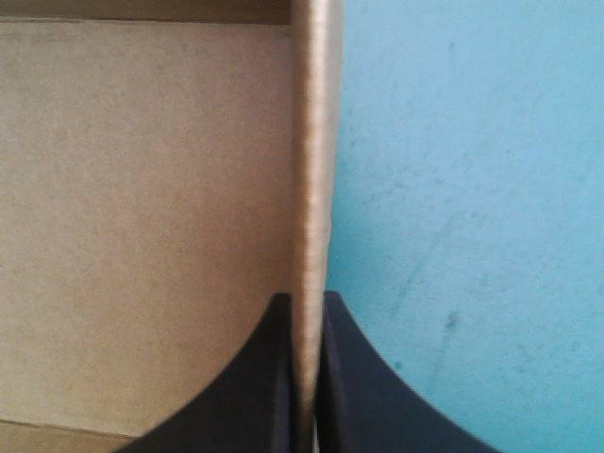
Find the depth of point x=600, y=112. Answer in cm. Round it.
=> I'd estimate 24 centimeters.
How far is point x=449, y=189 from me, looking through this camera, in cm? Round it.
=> Around 26 centimeters.
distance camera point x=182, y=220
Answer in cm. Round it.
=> Depth: 19 centimeters.
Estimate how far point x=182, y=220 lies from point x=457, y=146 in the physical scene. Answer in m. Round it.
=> Just about 0.15 meters.
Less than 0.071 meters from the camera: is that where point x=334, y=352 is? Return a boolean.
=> False
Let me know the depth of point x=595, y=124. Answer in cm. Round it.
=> That's 24 centimeters.
